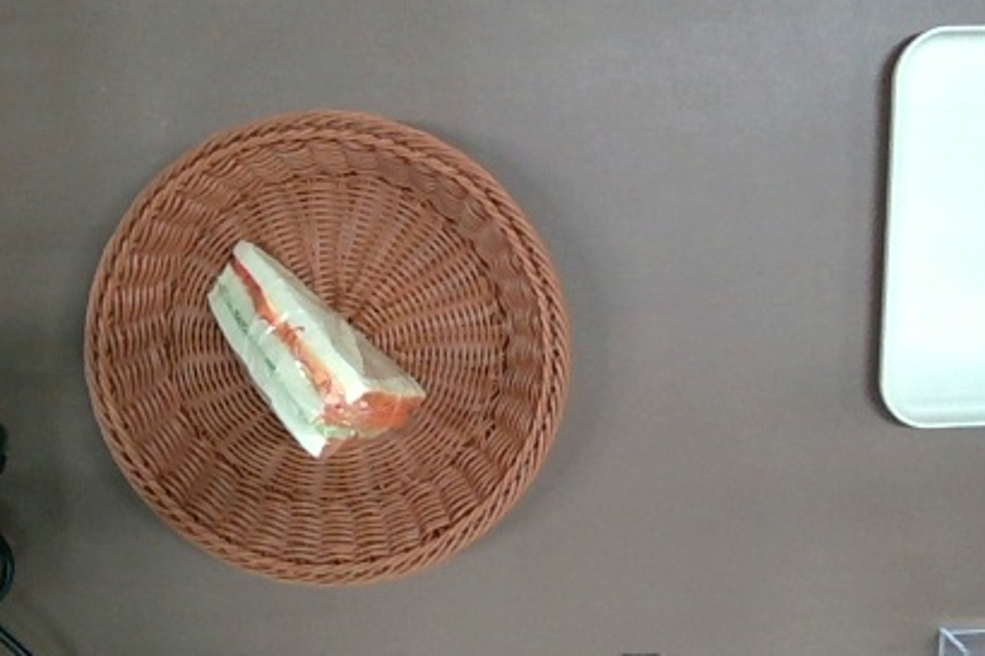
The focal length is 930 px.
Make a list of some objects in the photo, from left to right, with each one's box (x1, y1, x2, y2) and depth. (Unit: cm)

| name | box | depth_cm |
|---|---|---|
| round brown wicker basket | [84, 113, 569, 584] | 59.9 |
| wrapped sandwich | [209, 243, 425, 457] | 50.0 |

